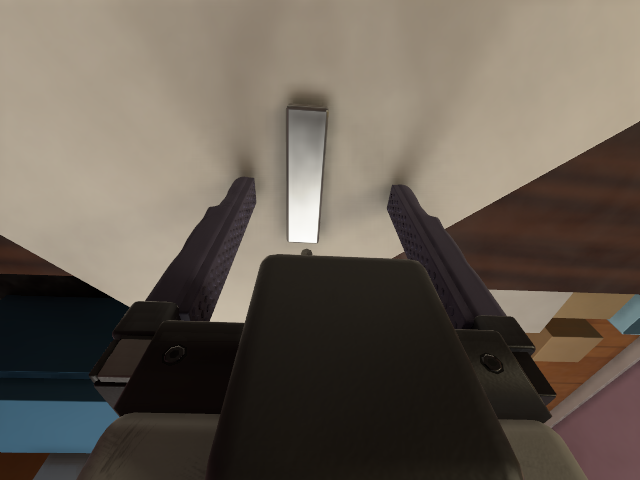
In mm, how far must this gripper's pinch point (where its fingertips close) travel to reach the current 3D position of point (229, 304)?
131

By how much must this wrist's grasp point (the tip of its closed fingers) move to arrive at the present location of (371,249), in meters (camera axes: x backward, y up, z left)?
(-0.032, -0.035, -0.036)

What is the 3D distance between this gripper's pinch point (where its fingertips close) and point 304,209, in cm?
1.5

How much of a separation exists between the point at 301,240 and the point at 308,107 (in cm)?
8.1

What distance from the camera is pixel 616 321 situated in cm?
148.7

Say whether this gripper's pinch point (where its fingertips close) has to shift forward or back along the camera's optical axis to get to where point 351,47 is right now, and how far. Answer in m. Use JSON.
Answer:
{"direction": "back", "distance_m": 0.038}

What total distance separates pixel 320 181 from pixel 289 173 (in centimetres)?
1.8

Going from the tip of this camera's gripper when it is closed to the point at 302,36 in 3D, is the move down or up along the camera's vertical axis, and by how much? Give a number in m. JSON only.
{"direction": "up", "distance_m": 0.066}

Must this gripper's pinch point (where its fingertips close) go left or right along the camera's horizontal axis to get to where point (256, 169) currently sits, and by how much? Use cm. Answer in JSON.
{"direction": "left", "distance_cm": 4.0}

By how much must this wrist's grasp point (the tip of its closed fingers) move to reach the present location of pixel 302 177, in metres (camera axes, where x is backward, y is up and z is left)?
(0.009, 0.008, 0.012)

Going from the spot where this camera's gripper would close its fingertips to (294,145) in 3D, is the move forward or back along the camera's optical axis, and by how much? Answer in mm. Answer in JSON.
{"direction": "back", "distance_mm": 20}

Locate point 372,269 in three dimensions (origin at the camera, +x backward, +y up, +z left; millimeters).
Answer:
(-49, -5, -9)

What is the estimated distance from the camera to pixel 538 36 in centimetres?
12.7

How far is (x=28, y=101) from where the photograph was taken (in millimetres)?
140

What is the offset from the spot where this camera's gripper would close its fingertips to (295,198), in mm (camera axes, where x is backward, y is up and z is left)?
(1, -3, 17)

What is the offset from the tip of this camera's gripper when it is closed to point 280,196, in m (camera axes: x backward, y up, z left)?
(-0.007, -0.001, 0.027)

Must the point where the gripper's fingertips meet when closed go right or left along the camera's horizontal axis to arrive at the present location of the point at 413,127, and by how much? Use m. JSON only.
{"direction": "right", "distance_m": 0.049}

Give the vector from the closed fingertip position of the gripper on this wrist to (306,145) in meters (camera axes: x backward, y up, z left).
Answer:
(0.020, 0.023, 0.009)

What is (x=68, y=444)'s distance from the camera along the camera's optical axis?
585 millimetres

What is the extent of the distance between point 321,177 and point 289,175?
18 millimetres
